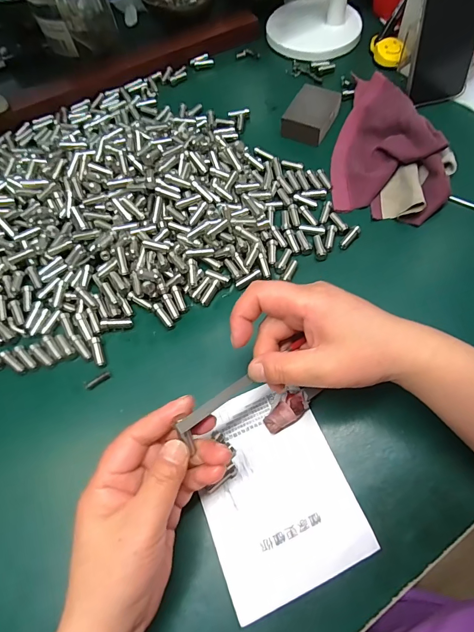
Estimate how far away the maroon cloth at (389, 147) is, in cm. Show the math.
Endpoints: (377, 71), (377, 220)
Physical span ≈ 16.5 cm
Span in pixels = 220 − 71 = 149 px
Focal length ≈ 360 px
Depth = focal length × physical span / span in pixels = 360 × 16.5 / 149 = 39.9 cm
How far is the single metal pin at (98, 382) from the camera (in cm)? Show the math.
Endpoints: (86, 389), (110, 373)
Physical span ≈ 2.5 cm
Span in pixels = √((110 − 86)² + (389 − 373)²) = 29 px
Depth = focal length × physical span / span in pixels = 360 × 2.5 / 29 = 31.0 cm
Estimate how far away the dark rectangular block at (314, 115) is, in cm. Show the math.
Endpoints: (319, 86), (300, 142)
Physical span ≈ 6.9 cm
Span in pixels = √((319 − 300)² + (142 − 86)²) = 59 px
Depth = focal length × physical span / span in pixels = 360 × 6.9 / 59 = 42.1 cm
